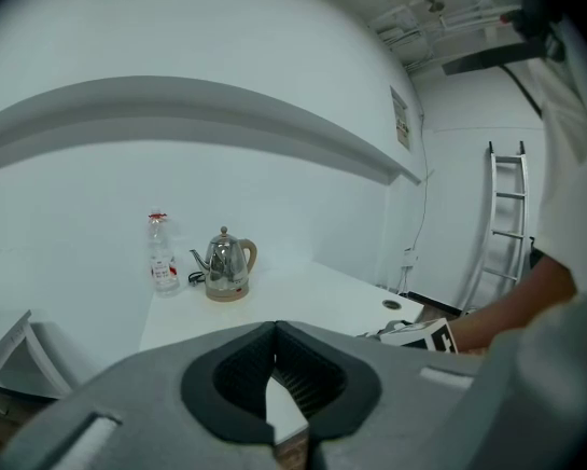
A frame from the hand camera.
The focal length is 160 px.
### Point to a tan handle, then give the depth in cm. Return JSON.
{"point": [252, 253], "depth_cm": 61.6}

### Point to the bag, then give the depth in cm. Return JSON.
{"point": null, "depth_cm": null}

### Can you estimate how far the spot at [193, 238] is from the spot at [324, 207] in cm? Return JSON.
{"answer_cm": 65.8}

